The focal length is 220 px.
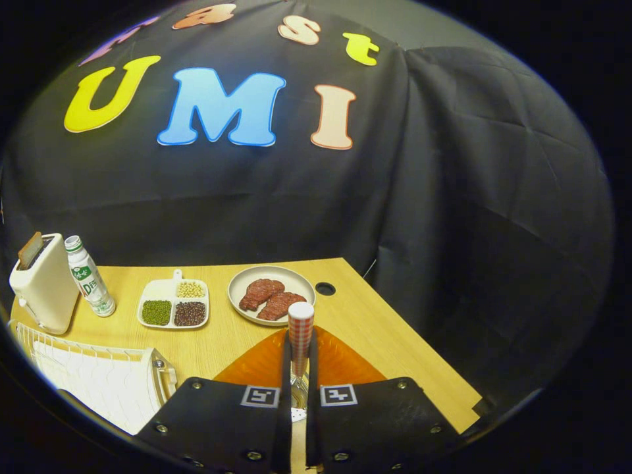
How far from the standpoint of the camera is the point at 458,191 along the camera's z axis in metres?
0.659

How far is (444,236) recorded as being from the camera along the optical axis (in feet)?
2.382

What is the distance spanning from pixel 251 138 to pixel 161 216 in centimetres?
37.7

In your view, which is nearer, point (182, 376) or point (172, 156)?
point (182, 376)

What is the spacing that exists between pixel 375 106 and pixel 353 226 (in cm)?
58.9

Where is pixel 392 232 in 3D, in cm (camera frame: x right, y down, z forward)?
(33.2, -2.3, 89.4)

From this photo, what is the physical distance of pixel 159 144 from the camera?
432 mm

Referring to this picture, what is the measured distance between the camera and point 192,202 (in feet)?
1.814

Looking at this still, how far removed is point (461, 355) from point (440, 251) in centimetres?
52.0

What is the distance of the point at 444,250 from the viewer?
2.382 feet

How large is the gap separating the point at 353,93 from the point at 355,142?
24.4 centimetres

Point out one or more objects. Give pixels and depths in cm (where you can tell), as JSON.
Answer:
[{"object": "white toaster", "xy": [45, 283]}, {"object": "orange plate", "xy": [259, 365], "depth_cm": 8.6}, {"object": "wooden table", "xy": [397, 342], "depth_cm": 39.2}, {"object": "small bottle", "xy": [89, 276]}, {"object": "spoon", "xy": [301, 329], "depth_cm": 10.4}, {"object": "white wire dish rack", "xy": [94, 378]}]

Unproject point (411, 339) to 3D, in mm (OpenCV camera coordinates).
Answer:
(222, 262, 404)

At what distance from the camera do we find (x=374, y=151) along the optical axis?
0.780 metres

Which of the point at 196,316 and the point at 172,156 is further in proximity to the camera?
the point at 172,156

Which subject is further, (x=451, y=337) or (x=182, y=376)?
(x=451, y=337)

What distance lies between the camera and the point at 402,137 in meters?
0.795

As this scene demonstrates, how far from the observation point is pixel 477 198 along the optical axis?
1.965ft
